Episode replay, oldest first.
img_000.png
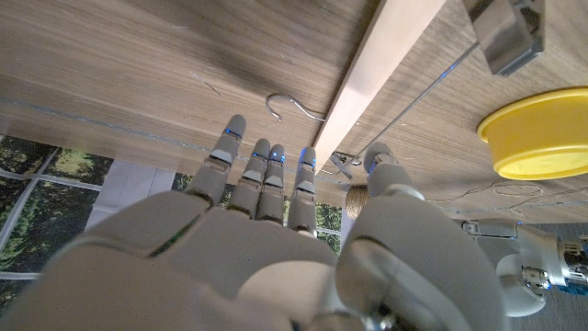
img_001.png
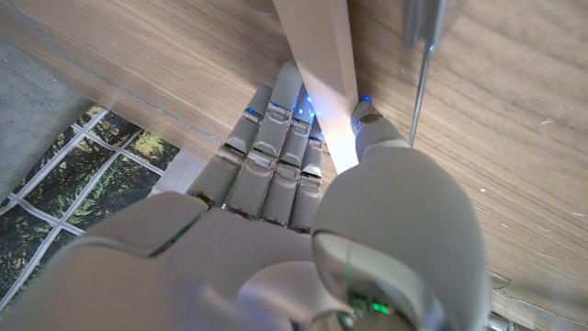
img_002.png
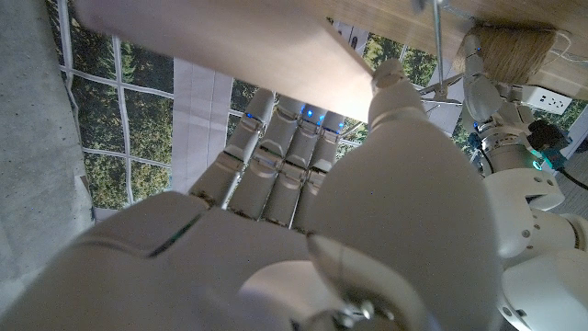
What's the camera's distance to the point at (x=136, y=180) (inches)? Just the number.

26.0

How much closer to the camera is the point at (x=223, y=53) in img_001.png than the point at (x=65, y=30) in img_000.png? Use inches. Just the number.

2.5

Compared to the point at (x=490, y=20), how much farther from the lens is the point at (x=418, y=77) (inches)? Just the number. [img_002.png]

11.6

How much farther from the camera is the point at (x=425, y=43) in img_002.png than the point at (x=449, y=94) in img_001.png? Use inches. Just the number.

16.8

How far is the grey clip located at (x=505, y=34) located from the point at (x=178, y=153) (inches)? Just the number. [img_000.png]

19.9

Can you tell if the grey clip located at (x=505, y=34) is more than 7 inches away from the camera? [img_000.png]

no

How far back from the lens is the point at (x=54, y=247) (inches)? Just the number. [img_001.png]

18.8

